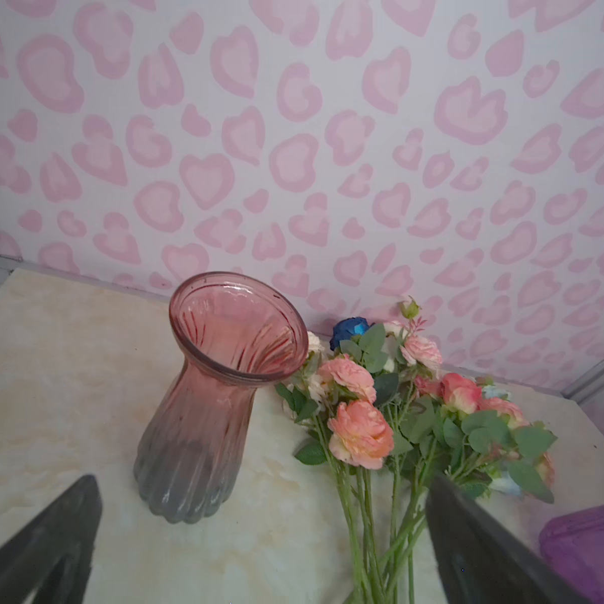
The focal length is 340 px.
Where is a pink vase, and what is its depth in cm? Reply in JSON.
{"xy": [187, 454], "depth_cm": 26.5}
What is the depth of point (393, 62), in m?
0.398
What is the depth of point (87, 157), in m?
0.438
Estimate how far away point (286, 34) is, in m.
0.376
